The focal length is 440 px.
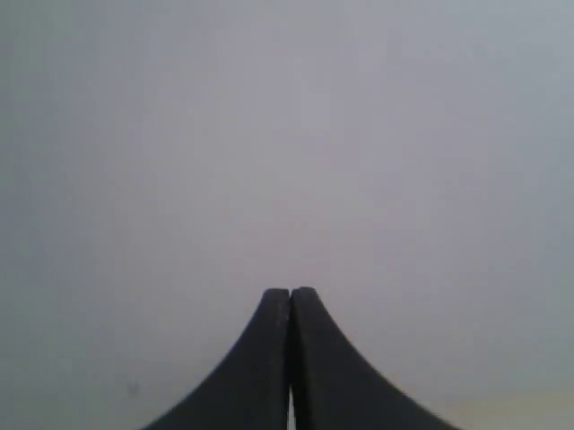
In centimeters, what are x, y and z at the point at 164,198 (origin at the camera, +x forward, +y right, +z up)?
(54.7, -15.0, -0.1)

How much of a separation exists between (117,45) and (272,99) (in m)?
0.186

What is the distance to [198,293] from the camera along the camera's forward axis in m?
0.573

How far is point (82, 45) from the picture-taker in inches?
20.12

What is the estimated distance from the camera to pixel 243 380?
74 millimetres

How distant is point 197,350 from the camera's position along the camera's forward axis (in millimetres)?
591

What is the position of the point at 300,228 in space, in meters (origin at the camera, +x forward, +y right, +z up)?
(0.553, 0.019, -0.039)

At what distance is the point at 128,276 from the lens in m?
0.570

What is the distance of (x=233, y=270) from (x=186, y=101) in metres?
0.216

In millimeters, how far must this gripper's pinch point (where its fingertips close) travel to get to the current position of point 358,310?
477

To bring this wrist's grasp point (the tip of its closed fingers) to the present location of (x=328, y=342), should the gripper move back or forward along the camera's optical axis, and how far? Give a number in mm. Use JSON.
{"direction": "back", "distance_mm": 33}

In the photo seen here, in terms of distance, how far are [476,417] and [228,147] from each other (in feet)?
1.570

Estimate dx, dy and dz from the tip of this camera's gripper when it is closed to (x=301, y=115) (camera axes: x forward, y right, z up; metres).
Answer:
(0.404, 0.018, 0.132)

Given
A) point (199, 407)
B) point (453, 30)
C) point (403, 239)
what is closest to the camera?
point (199, 407)

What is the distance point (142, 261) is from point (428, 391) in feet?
1.365

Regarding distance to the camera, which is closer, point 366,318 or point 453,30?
point 453,30

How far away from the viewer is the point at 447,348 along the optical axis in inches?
23.01

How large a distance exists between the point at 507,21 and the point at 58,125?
531mm

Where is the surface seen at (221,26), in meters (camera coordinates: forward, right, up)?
(0.504, -0.073, 0.195)

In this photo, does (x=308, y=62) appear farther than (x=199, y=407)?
Yes

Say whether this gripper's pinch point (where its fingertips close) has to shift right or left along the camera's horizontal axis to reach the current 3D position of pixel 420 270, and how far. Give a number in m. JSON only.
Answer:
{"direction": "right", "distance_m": 0.169}

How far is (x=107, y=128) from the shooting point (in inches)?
20.88

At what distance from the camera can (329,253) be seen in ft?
1.835

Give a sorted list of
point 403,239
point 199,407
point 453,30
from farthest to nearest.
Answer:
point 403,239 → point 453,30 → point 199,407

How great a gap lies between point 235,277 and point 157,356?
6.12 inches

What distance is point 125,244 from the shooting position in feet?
1.841
